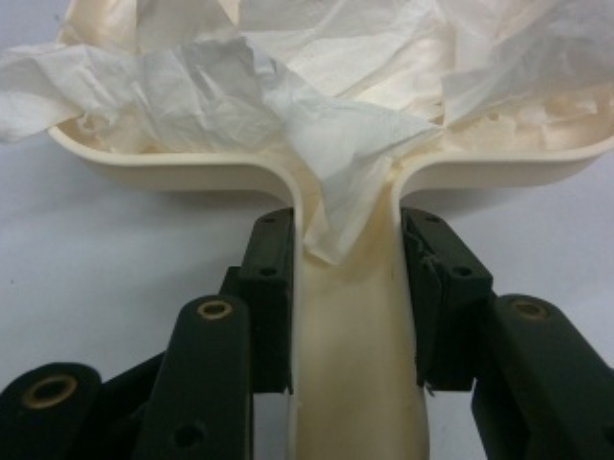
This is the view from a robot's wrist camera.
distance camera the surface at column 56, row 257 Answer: Maybe 15.5 centimetres.
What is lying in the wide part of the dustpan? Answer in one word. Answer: Tissue
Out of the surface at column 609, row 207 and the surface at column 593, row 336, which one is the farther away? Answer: The surface at column 609, row 207 lies farther out.
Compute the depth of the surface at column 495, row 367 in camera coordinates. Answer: 6.7 centimetres from the camera.
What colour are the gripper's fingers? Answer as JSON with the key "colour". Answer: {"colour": "black"}
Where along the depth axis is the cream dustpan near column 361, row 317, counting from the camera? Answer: The camera is 9.0 centimetres from the cream dustpan near column 361, row 317.
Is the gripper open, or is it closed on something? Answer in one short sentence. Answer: The gripper is closed on a handle.
